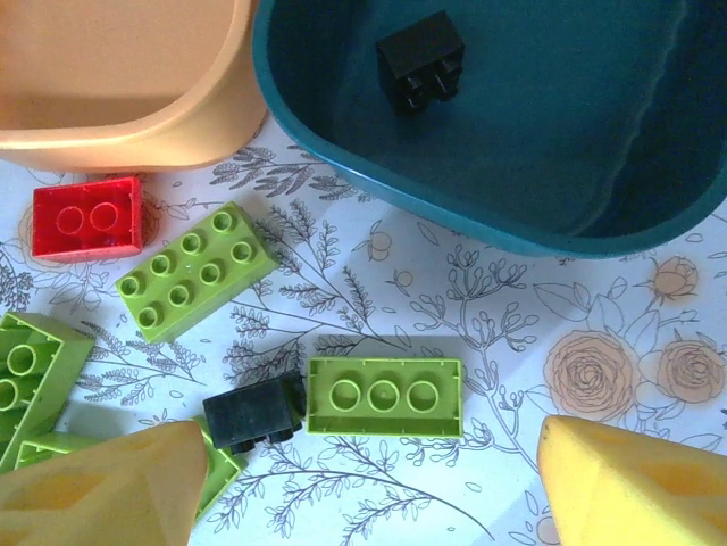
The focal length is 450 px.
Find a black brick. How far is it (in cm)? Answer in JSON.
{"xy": [252, 414], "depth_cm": 16.7}
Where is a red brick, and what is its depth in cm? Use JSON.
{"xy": [88, 216], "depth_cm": 19.6}
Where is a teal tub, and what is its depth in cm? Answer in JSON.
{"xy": [546, 171], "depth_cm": 19.9}
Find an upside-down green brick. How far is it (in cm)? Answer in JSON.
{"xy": [384, 396], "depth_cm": 18.5}
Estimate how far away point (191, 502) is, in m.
0.09
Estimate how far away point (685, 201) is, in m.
0.14
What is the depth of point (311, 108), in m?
0.19
